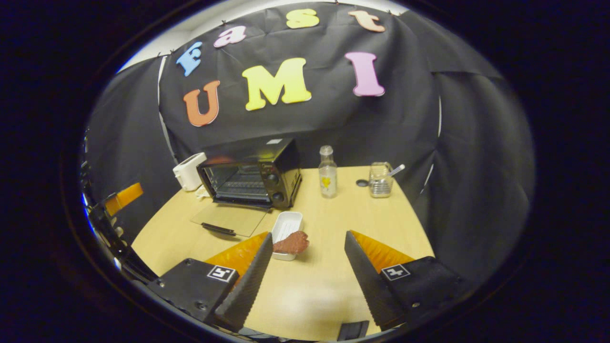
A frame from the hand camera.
Of the spot at pixel x=188, y=182 and the spot at pixel x=372, y=197, the lower depth value goes to the spot at pixel x=372, y=197.
The estimated depth of the spot at pixel x=243, y=182 from the camera is 593 mm.
Between the spot at pixel x=273, y=77 and the spot at pixel x=381, y=206, the more distant from the lens is the spot at pixel x=273, y=77.
The 3D distance between the spot at pixel x=358, y=158 and the spot at pixel x=372, y=197 comes to 340 mm.
From the viewpoint of this photo, the spot at pixel x=358, y=158 is 772 mm away.
distance from the spot at pixel x=243, y=182 to the spot at pixel x=273, y=77 is roughly 605 mm
The spot at pixel x=402, y=132 has a depth from the camera of 660 mm.
